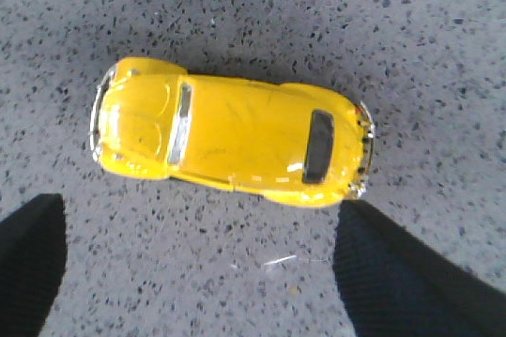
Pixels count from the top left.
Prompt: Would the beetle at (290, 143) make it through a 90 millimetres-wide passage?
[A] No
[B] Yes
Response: [B]

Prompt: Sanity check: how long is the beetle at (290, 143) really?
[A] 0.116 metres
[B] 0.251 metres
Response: [A]

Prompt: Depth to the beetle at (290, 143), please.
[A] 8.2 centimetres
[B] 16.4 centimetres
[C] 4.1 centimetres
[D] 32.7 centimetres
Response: [B]

